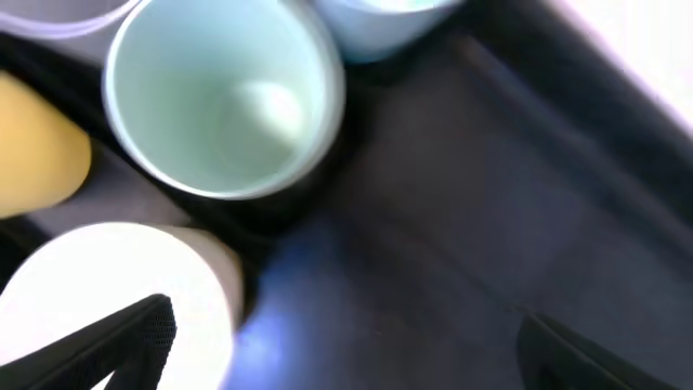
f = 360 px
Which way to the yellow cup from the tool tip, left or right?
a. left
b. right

a. left

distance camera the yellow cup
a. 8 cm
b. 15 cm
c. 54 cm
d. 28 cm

b. 15 cm

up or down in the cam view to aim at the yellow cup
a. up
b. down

a. up

